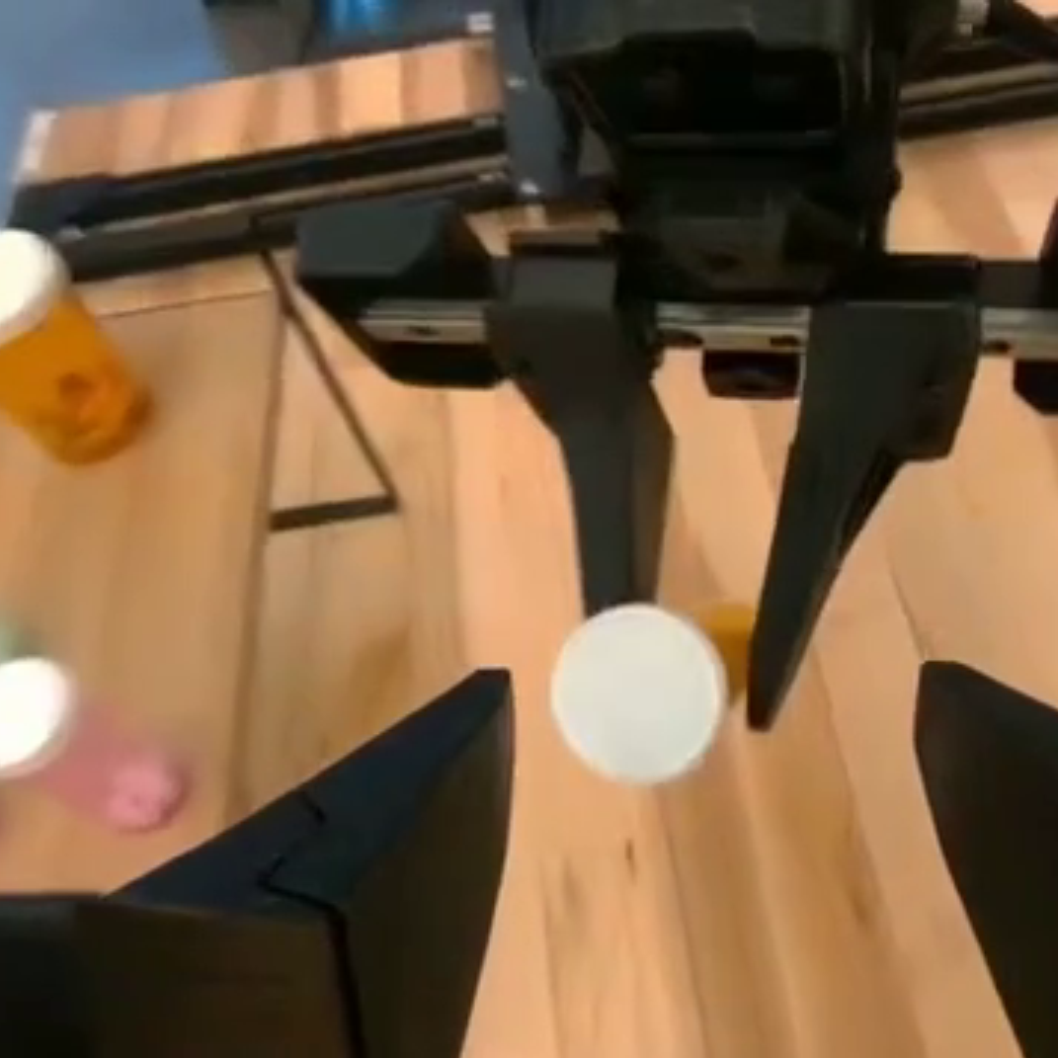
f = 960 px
**If the white cap @ (638, 677) and the pink bottle @ (28, 736) swapped places, which way would the white cap @ (638, 677) have to move across the image, right or left?**
left

**Which of the pink bottle @ (28, 736) or the white cap @ (638, 677) would a right-to-left scan of the image pass over first?**
the white cap

**Someone says the white cap @ (638, 677) is nearer to the camera than the pink bottle @ (28, 736). Are they right?**
yes

